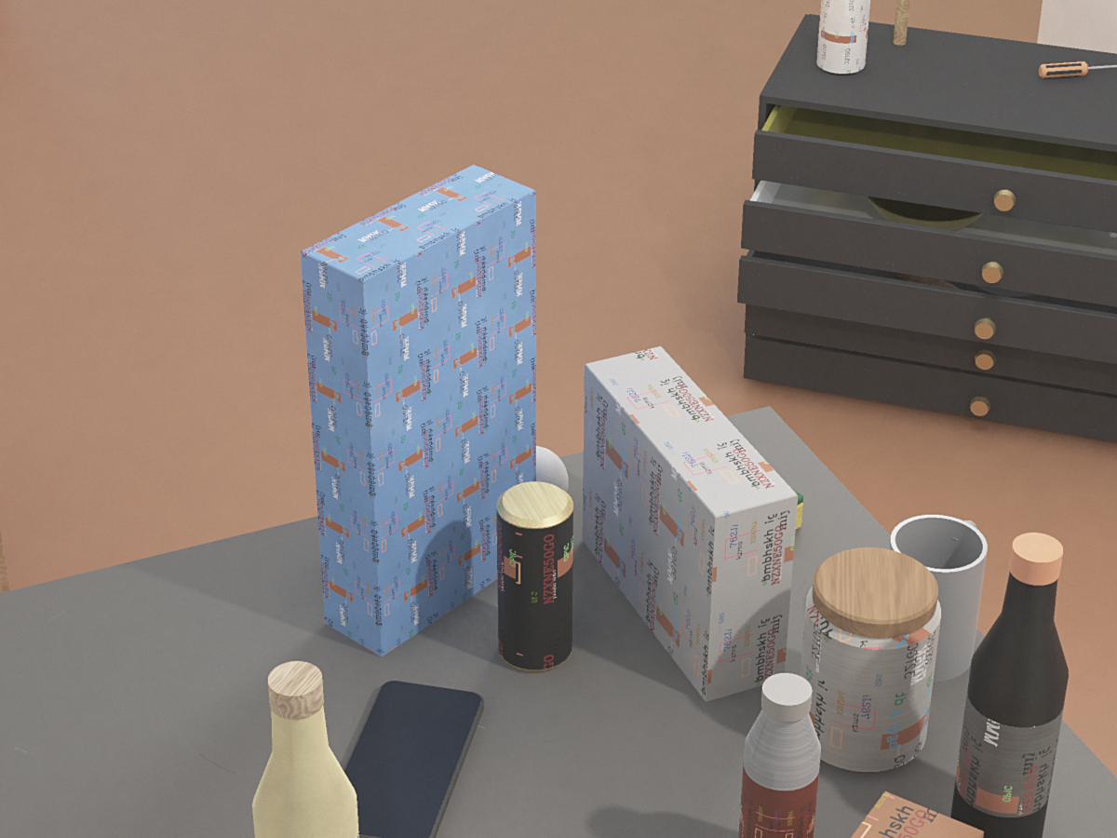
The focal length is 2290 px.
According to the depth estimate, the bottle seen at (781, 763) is 1.39 metres from the camera.
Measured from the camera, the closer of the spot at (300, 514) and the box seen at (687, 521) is the box seen at (687, 521).
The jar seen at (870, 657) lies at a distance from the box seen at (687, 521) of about 0.16 metres.
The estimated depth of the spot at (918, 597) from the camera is 1.49 metres.
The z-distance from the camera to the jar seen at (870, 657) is 1.48 metres.
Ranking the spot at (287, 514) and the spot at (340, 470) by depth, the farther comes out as the spot at (287, 514).
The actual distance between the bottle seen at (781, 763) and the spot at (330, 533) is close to 0.40 metres.
